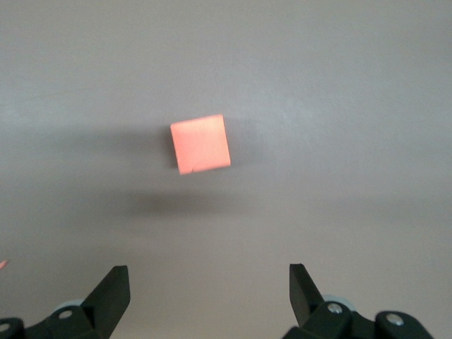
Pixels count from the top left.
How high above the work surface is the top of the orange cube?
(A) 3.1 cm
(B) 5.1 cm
B
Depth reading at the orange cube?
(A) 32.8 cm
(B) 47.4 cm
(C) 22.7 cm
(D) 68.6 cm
A
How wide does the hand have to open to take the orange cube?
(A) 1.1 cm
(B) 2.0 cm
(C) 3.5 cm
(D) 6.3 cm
D
